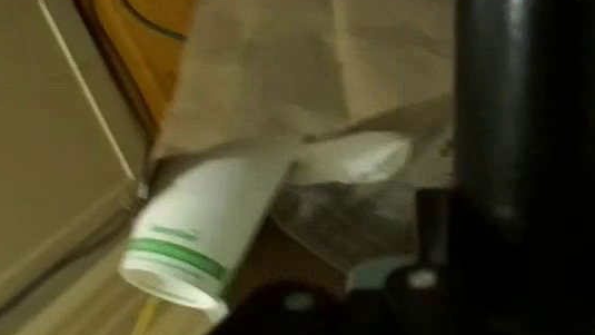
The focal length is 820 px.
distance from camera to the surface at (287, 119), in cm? 47.1 centimetres.
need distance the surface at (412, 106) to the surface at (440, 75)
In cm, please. 2.5 centimetres.
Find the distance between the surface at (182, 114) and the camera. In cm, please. 50.0 centimetres.
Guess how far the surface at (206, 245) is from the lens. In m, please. 0.492 metres.
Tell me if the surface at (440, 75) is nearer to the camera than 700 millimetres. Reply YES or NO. YES.
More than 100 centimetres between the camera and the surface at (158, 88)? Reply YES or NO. YES.
